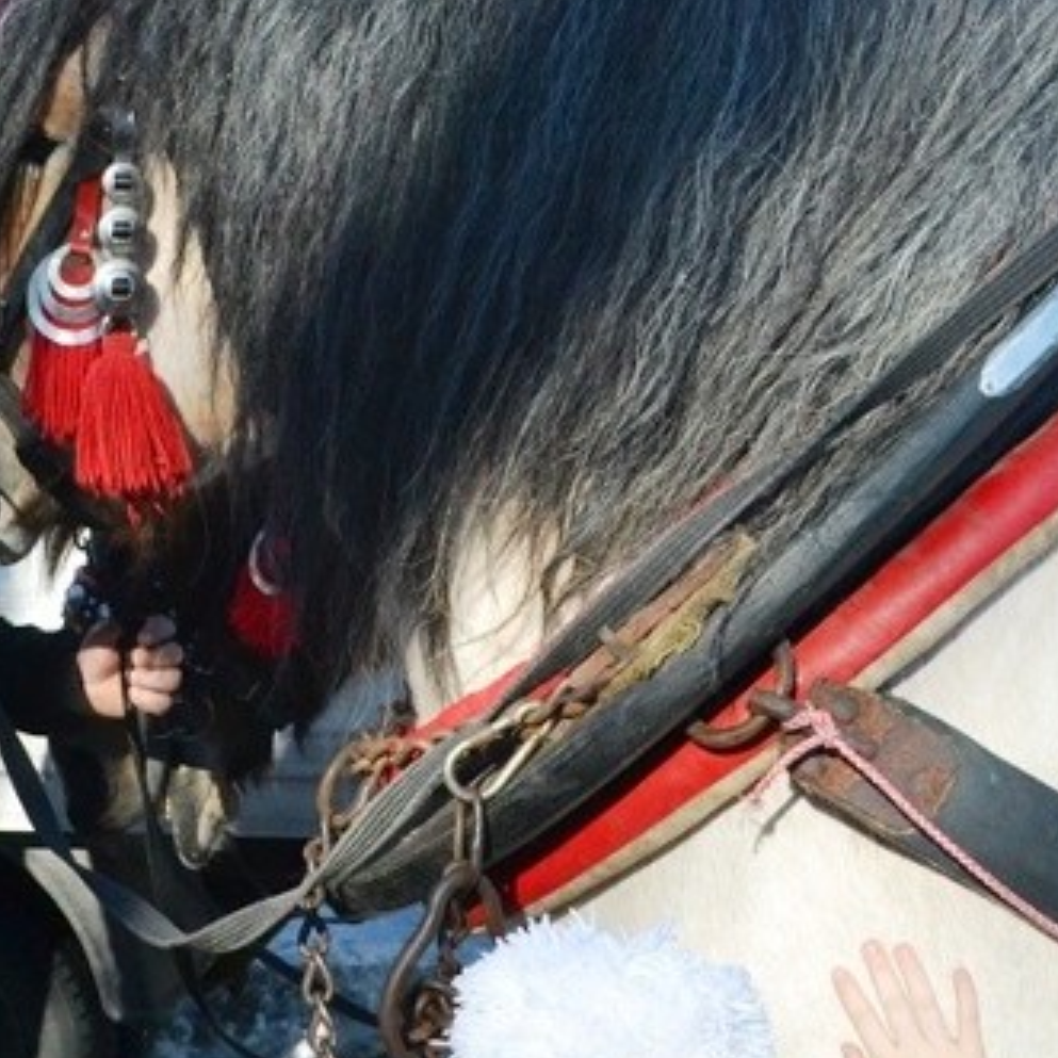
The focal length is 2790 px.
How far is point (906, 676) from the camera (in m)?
1.654
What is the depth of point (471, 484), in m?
1.892
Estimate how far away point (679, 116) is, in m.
1.832
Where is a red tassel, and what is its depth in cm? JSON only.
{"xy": [129, 429], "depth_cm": 217.6}
